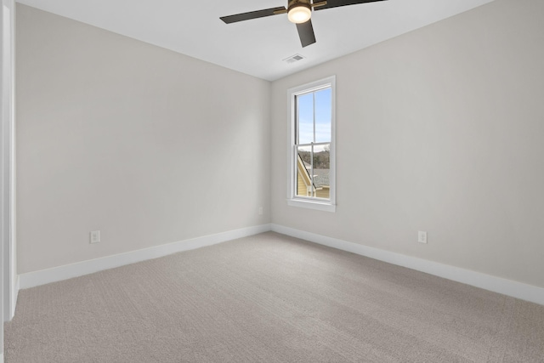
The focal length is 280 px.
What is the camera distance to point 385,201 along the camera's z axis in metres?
3.37

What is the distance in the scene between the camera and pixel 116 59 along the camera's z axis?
3133 millimetres

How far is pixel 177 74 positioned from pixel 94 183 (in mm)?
1716

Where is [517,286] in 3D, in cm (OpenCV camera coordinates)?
(218, 94, 244)

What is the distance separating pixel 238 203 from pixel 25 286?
8.63ft

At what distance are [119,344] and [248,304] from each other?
955mm

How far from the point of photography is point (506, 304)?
231 centimetres

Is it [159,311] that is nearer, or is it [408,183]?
[159,311]

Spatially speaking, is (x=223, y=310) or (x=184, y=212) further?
(x=184, y=212)

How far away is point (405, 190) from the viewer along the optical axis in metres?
3.20

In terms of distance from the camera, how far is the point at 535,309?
2227mm

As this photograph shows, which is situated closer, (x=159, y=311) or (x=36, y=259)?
(x=159, y=311)

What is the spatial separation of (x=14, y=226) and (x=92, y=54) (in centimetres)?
187

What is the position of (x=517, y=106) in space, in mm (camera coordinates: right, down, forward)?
(2164, -660, 2428)

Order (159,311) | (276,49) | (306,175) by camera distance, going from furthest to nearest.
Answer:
(306,175) > (276,49) > (159,311)

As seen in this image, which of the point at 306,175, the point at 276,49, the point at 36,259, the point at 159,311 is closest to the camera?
the point at 159,311

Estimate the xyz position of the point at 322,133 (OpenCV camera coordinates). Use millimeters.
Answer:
(762, -730, 4145)

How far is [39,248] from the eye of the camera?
106 inches

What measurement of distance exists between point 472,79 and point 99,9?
3.68 metres

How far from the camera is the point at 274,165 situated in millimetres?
4867

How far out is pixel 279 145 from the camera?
187 inches

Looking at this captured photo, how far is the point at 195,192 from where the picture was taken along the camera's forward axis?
388 centimetres

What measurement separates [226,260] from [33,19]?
3141 millimetres
